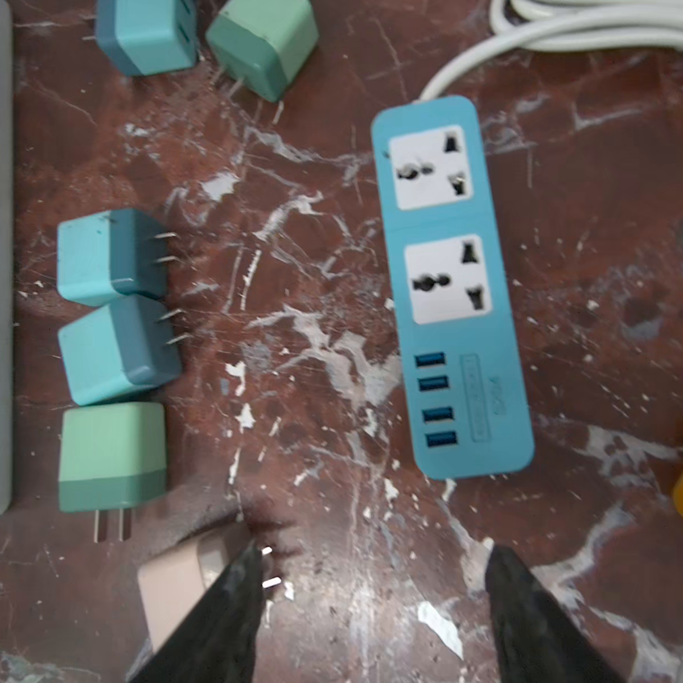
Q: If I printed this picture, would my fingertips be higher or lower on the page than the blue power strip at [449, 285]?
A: lower
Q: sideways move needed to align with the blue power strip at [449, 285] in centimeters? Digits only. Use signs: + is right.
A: 3.3
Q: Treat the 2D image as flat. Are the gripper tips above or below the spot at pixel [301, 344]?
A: below
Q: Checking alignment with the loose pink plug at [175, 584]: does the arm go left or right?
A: left
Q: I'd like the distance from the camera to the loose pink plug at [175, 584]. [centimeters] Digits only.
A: 17.1
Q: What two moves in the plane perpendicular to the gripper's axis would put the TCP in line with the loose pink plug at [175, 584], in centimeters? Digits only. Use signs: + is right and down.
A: -8.8, 7.7
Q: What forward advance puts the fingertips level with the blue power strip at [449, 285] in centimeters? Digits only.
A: 10.0
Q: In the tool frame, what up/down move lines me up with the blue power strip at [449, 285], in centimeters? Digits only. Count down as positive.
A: -3.4
